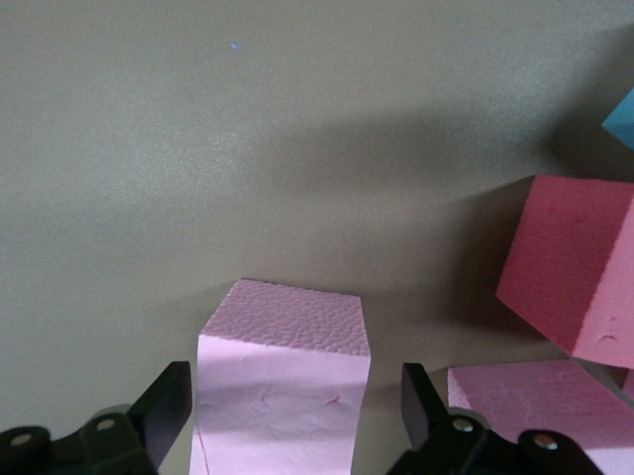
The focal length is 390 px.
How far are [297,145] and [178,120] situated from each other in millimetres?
54

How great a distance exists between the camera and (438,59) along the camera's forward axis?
164mm

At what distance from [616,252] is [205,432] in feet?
0.49

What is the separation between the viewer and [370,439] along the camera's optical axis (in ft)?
0.67

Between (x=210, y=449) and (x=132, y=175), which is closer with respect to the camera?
(x=210, y=449)

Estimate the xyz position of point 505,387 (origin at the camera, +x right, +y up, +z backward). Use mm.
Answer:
(86, -68, -178)

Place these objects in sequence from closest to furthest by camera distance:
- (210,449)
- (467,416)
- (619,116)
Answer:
(467,416), (210,449), (619,116)

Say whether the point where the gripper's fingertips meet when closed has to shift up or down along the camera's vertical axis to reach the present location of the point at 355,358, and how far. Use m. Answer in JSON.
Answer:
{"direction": "up", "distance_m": 0.023}

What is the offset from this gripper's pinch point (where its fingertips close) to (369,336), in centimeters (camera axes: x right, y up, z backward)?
(3.5, 1.5, -2.8)

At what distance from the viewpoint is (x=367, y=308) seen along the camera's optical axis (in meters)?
0.19

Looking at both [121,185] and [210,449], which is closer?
[210,449]

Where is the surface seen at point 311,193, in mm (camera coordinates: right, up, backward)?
(-4, 22, -177)

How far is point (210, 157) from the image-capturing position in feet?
0.57

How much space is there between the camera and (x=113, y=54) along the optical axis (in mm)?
165

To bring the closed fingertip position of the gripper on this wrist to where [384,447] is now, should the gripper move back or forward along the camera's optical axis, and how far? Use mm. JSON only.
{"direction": "forward", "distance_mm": 42}

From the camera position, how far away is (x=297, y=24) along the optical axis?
0.16m

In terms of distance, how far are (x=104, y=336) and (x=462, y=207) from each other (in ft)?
0.62

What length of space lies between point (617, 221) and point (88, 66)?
8.43 inches

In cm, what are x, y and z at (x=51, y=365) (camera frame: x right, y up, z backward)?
(-14.1, -6.5, -19.9)

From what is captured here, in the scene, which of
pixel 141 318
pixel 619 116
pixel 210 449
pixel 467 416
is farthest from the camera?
pixel 141 318

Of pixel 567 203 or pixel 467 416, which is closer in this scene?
pixel 467 416

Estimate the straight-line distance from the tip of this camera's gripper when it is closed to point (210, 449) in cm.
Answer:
4.2

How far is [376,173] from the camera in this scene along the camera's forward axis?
17.5cm

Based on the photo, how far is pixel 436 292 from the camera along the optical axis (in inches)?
7.35

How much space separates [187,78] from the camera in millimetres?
167

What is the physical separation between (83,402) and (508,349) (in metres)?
0.22

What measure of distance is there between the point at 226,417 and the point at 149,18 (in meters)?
0.16
